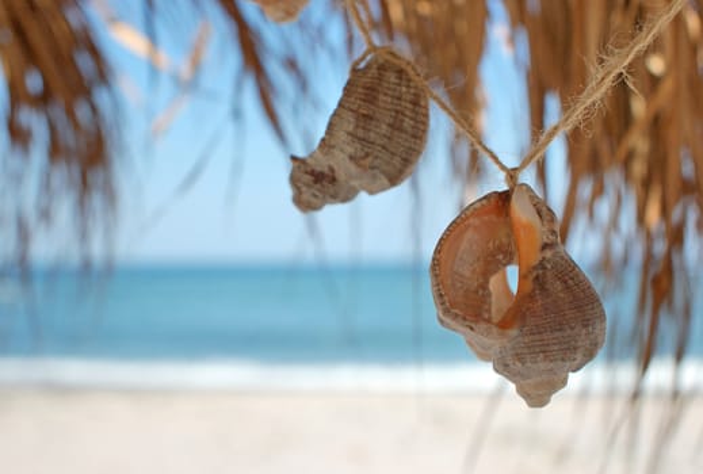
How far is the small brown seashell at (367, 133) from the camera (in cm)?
70.1
